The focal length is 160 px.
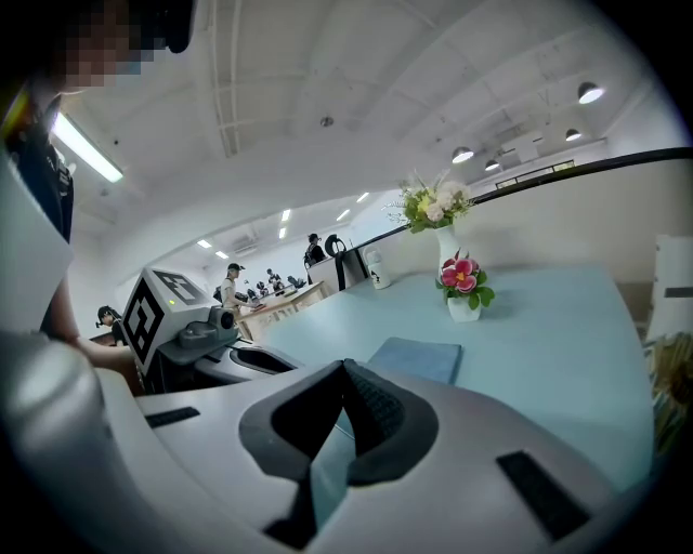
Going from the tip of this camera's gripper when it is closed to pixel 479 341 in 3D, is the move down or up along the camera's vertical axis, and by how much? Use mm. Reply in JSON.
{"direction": "down", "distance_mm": 56}

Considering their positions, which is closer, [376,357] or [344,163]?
[376,357]

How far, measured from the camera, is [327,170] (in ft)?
8.72

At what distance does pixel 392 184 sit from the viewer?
10.747 feet

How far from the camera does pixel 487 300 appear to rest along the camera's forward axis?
0.768ft

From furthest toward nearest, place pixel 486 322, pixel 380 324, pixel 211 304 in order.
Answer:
1. pixel 380 324
2. pixel 486 322
3. pixel 211 304

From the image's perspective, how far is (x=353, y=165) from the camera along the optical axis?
2823 millimetres

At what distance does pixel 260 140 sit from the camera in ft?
6.92

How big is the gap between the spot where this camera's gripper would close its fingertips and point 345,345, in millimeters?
325

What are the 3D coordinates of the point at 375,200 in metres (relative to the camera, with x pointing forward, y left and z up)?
(5.266, -1.010, 2.718)

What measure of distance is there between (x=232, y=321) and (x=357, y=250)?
1.15m

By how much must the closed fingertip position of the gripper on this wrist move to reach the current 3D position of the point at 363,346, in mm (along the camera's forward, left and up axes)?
(269, -49, -109)

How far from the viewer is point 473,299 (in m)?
0.25

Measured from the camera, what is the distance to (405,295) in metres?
0.58

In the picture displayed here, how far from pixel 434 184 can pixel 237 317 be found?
8.122ft

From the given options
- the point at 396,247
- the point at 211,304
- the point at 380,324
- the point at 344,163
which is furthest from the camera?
the point at 344,163

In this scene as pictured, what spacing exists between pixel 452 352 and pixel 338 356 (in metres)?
0.25

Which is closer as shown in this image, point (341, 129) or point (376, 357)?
point (376, 357)

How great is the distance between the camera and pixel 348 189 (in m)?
2.90

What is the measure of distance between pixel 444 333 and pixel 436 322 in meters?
0.05

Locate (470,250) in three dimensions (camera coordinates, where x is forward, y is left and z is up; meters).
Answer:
(0.538, -0.481, 0.112)

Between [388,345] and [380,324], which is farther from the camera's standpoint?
[380,324]

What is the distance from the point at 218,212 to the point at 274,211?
0.90 metres

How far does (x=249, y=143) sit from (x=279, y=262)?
12.319 feet

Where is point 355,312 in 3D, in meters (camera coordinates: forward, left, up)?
(0.617, -0.038, -0.125)

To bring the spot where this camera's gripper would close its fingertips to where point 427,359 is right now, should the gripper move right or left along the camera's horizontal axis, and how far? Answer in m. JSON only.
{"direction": "right", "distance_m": 0.143}

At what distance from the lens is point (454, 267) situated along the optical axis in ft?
0.87
